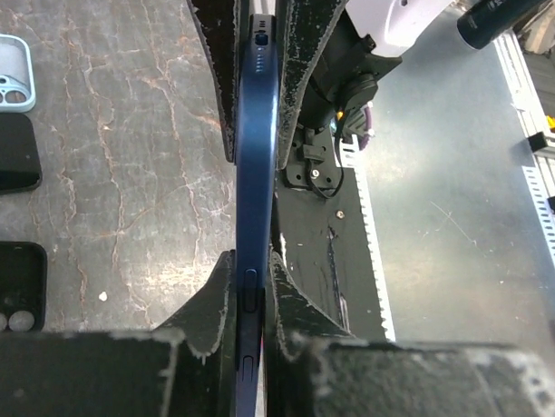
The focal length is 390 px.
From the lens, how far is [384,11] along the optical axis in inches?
12.46

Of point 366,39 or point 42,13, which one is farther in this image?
point 42,13

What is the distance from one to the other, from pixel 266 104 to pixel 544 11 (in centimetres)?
330.7

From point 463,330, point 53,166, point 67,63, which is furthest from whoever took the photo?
point 463,330

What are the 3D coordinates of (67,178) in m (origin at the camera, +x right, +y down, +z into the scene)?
(-0.185, -0.026, 0.333)

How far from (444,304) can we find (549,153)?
0.402m

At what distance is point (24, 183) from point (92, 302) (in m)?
0.113

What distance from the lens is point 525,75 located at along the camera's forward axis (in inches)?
30.51

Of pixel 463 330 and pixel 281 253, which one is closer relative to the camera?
pixel 281 253

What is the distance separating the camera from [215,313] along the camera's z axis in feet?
0.281

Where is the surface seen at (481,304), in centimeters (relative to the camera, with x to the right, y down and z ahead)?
(26.0, 12.3, 51.2)

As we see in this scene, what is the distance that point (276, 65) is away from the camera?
83 mm

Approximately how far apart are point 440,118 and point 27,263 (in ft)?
1.867

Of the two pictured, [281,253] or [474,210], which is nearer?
[281,253]

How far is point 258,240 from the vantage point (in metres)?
0.092

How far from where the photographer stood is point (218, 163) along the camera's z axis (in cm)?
40.8

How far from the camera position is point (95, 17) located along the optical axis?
0.398 metres

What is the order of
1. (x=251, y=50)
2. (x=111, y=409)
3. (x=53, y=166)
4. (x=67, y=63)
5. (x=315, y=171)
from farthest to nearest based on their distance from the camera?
1. (x=315, y=171)
2. (x=67, y=63)
3. (x=53, y=166)
4. (x=251, y=50)
5. (x=111, y=409)

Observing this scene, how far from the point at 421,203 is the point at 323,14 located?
470 mm

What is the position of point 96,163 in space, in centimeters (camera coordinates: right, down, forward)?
(-16.6, -4.2, 35.0)

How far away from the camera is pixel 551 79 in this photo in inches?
108.05

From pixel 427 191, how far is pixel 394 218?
7.9cm

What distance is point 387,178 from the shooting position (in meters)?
0.512
